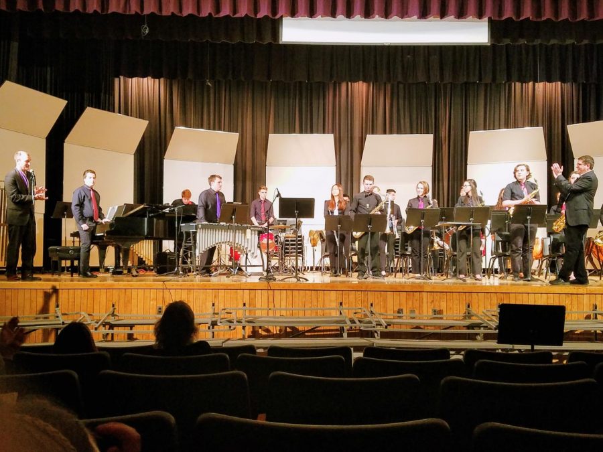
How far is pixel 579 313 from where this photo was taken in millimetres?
6992

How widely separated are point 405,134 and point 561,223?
18.1 feet

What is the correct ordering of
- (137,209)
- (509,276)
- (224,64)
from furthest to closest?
(224,64), (509,276), (137,209)

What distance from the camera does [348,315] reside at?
23.1ft

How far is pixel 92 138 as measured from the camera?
1204 cm

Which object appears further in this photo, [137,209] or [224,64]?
[224,64]

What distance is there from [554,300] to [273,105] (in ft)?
31.7

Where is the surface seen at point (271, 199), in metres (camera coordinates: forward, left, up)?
(13.73, 0.78, 0.68)

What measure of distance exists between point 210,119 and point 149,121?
1.62 m

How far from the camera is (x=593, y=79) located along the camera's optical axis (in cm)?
1227

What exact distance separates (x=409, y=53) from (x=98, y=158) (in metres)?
7.78

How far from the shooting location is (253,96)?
575 inches

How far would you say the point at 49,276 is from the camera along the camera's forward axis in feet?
30.6

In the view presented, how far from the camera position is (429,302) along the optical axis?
280 inches

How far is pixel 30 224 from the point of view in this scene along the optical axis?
801cm

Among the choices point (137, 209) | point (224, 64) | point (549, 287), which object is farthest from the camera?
point (224, 64)

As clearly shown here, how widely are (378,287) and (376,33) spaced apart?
5.60 metres

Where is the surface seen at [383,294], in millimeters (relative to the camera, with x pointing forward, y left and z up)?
(7109, -1114, -936)

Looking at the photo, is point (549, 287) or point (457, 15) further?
point (457, 15)

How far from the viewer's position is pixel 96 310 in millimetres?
7148

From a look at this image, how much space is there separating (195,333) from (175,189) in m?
9.99

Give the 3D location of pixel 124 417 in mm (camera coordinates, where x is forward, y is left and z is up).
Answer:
(1537, 518, -562)

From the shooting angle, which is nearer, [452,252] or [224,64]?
[452,252]
